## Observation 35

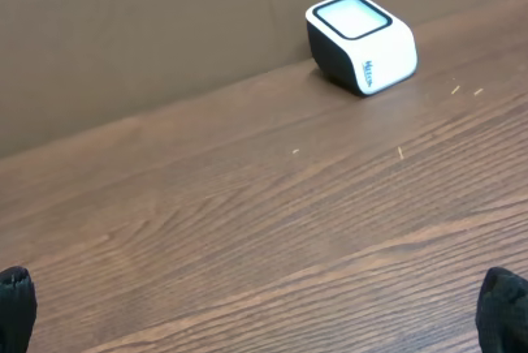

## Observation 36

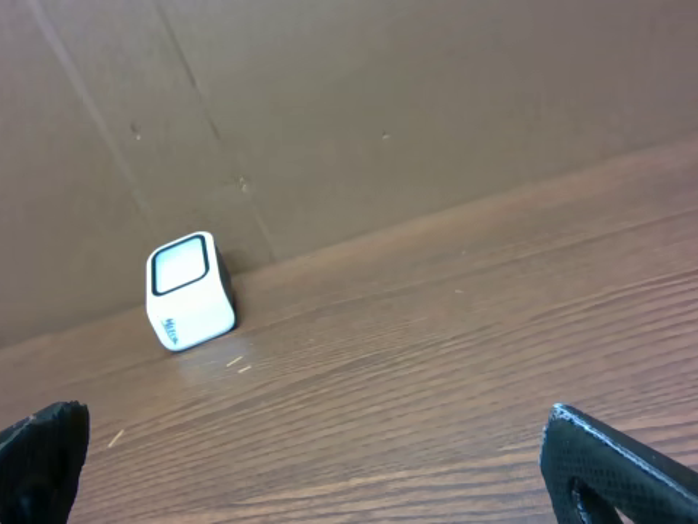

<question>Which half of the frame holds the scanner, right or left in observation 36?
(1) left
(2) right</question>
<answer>(1) left</answer>
